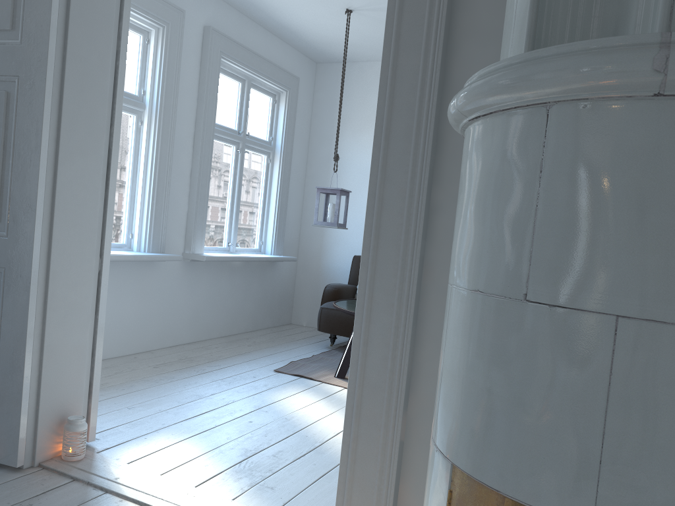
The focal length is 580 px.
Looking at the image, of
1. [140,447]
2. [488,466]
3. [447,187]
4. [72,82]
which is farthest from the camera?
[140,447]

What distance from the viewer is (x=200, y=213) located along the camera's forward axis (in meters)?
4.68

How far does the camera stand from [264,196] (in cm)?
572

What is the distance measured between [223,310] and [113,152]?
2904 millimetres

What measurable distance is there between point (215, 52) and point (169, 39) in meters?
0.53

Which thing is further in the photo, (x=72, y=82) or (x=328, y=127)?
(x=328, y=127)

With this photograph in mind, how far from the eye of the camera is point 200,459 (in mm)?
2516

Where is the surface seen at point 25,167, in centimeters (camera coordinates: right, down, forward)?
(-116, -36, 217)

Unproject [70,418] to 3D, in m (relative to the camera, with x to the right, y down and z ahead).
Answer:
(-1.09, 0.63, 2.37)

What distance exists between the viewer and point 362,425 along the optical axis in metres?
1.64

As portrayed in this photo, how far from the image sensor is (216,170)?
5.04 metres

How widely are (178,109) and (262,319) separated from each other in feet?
7.47

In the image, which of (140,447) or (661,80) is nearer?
(661,80)

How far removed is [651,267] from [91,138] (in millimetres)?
2152

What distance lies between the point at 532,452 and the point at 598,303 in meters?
0.26

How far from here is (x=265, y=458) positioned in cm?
259

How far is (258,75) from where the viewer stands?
5.22 m

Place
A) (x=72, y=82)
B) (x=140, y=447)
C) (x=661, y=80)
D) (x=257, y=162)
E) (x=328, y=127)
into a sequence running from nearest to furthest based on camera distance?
1. (x=661, y=80)
2. (x=72, y=82)
3. (x=140, y=447)
4. (x=257, y=162)
5. (x=328, y=127)

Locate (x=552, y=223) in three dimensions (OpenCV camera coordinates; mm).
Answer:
(332, -63, 902)

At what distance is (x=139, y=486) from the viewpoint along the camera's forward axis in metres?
2.18

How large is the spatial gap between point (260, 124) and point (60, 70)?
3.42 metres

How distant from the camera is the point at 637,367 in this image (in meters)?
0.83

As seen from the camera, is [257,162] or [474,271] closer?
[474,271]
